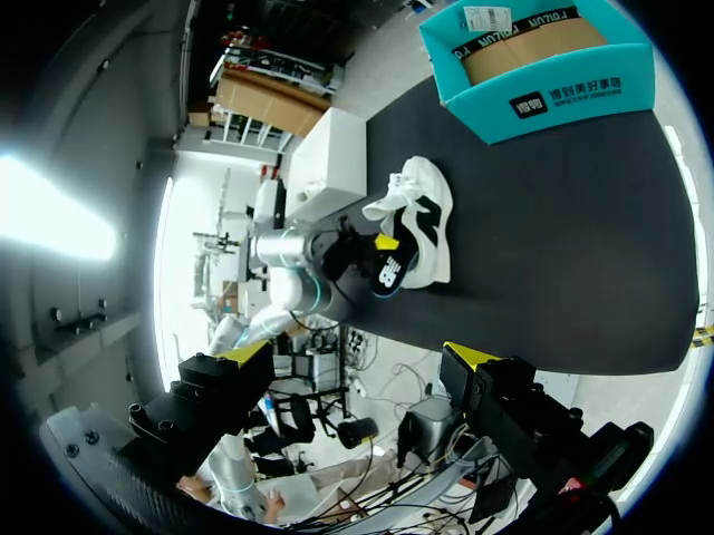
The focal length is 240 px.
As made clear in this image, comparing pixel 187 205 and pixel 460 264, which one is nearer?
pixel 460 264

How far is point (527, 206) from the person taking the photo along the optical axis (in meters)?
0.317

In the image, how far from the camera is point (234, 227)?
4.227 metres

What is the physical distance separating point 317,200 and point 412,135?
14.05 inches

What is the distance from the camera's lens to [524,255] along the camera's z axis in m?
0.322

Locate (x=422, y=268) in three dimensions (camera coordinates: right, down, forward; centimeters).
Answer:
(11.4, 0.9, 41.5)

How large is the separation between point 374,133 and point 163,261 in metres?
4.962

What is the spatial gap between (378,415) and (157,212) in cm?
501.4

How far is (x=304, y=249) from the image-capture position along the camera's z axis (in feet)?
1.664

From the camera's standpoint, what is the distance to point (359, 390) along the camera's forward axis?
1887 mm

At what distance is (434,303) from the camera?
0.479 m

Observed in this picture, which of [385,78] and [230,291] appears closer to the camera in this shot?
[385,78]

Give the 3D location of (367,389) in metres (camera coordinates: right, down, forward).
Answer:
(0.075, 1.090, 1.831)

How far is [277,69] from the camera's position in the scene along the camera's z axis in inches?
91.87

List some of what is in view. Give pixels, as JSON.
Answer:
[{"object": "shoebox", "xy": [559, 95]}]

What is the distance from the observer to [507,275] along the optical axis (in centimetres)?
34.9

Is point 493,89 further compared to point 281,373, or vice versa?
point 281,373

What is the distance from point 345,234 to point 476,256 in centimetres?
25.8
